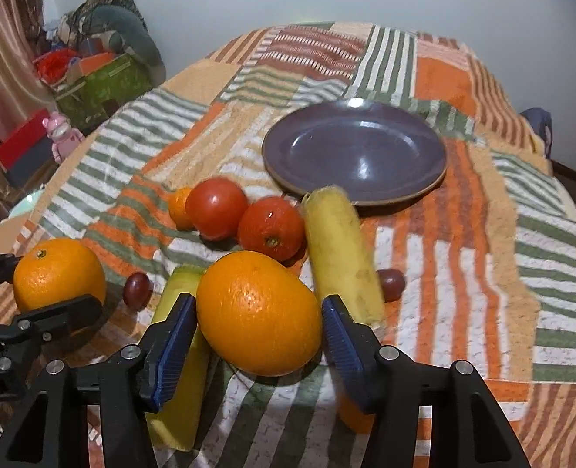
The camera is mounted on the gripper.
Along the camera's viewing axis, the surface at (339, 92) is 37 centimeters out.
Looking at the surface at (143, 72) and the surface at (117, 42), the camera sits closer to the surface at (117, 42).
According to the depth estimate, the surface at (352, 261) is 14 centimeters from the camera.
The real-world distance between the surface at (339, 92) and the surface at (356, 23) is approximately 31 centimeters.
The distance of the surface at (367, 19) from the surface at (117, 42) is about 130 centimeters.
